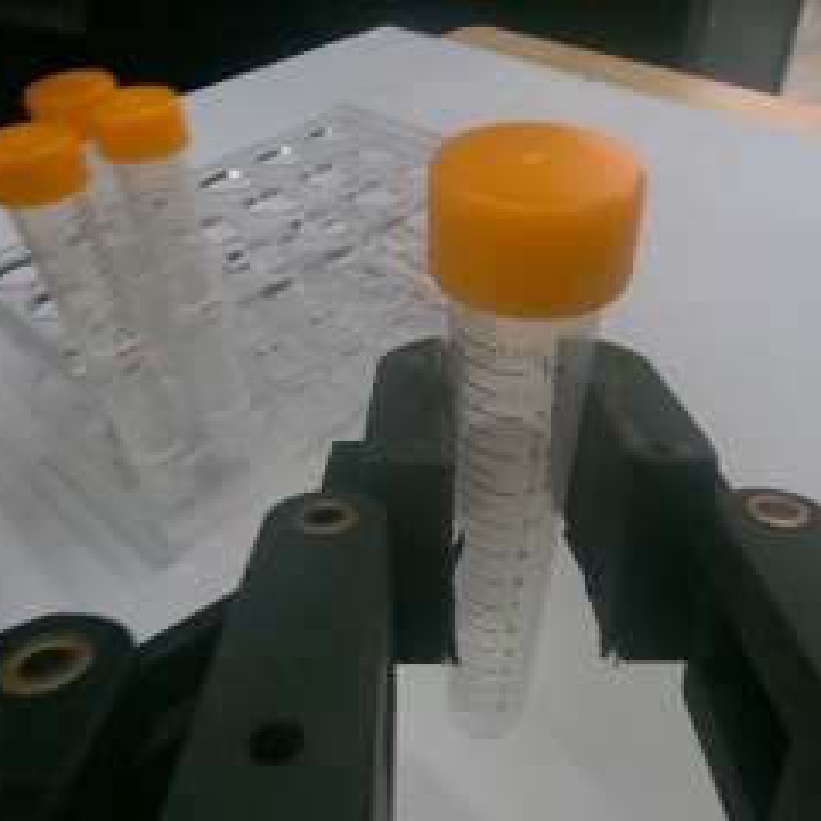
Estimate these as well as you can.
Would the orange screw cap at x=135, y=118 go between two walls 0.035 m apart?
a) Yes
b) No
a)

